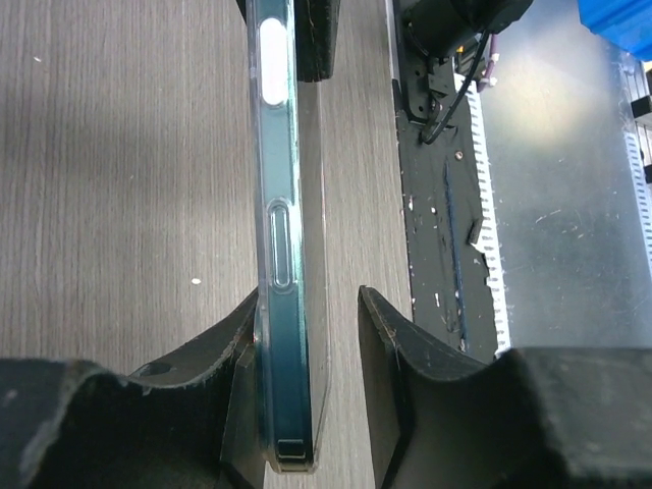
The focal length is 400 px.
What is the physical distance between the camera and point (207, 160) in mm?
295

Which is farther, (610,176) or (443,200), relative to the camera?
(610,176)

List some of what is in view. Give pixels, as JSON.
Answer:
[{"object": "clear phone case", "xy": [318, 336]}]

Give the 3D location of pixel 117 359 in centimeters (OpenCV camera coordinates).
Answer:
(-12.9, 6.9, 24.5)

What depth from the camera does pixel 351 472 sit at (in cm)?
30.6

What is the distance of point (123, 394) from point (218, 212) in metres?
0.263

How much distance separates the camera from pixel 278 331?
88mm

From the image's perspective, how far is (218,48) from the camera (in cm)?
31.5

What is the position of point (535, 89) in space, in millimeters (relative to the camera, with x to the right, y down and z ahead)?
(276, -209, 525)

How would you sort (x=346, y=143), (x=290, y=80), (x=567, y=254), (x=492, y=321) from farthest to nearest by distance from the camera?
(x=567, y=254) → (x=492, y=321) → (x=346, y=143) → (x=290, y=80)

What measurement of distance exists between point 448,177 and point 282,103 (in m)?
0.355

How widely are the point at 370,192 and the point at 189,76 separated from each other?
175mm

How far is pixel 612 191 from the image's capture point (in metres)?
0.577

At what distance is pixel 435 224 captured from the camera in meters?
0.396

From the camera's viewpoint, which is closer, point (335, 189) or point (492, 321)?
point (335, 189)

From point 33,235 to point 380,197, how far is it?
263mm

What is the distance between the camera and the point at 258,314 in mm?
90

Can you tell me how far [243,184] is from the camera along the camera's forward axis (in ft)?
1.000
